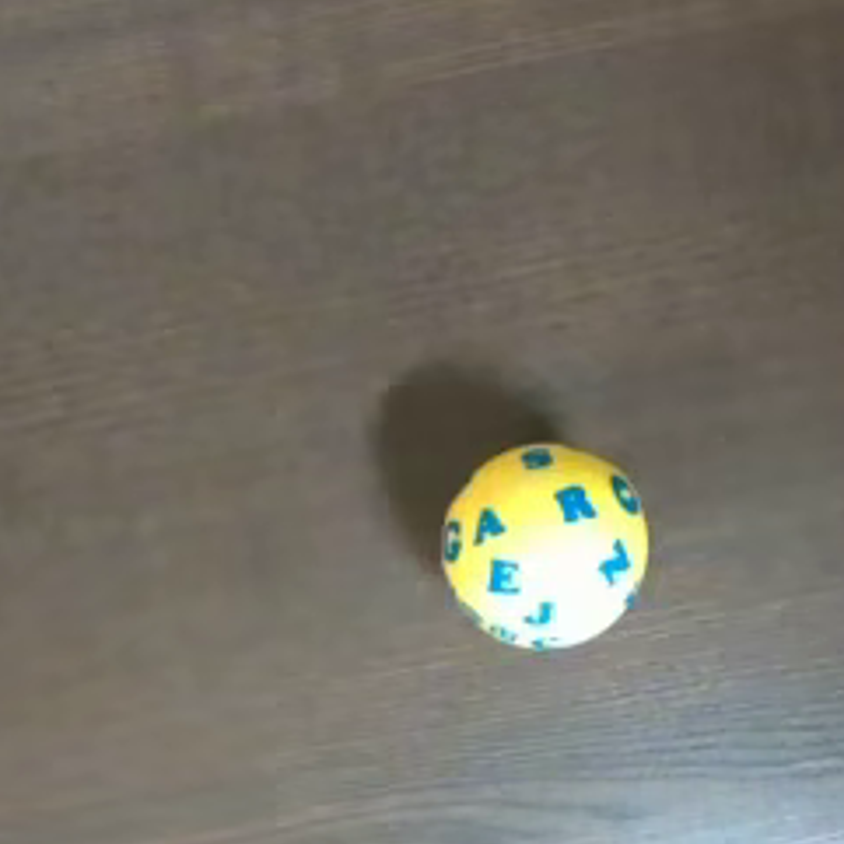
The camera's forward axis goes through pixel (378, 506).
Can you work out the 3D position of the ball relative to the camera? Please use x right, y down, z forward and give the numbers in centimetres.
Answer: (5.1, 1.1, 34.2)
